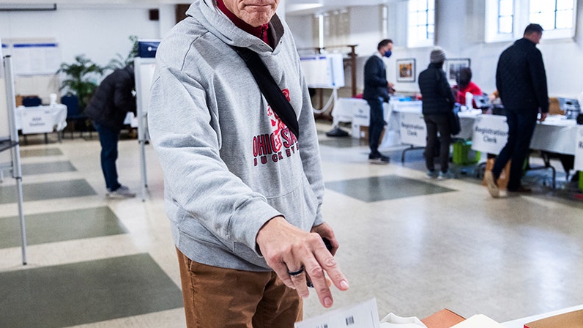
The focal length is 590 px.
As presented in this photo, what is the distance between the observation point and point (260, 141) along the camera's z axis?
1.38 metres

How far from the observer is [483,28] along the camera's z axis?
963 cm

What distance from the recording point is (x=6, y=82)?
145 inches

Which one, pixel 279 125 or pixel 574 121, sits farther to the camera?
pixel 574 121

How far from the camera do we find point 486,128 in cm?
698

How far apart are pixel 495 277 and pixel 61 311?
110 inches

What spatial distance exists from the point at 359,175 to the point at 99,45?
8.46m

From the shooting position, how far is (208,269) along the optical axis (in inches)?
54.0

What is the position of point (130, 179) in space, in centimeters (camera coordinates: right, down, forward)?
(-209, 20, 753)

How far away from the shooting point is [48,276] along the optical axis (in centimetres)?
408

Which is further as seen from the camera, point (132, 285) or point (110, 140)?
point (110, 140)

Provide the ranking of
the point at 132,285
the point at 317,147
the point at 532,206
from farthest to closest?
the point at 532,206 → the point at 132,285 → the point at 317,147

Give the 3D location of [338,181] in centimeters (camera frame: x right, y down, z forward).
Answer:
(56, 21, 717)

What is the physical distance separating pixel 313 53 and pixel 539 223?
1001 centimetres

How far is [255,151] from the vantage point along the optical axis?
1367 mm

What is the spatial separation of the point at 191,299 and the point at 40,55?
12596 mm

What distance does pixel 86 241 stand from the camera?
16.1 ft

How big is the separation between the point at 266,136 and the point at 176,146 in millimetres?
303

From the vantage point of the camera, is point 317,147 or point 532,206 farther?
point 532,206

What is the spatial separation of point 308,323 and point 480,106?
7.40 m

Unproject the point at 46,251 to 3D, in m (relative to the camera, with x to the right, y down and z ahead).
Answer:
(-1.98, 0.71, 4.65)

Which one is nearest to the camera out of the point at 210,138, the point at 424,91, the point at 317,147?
the point at 210,138

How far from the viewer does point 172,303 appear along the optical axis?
361 cm
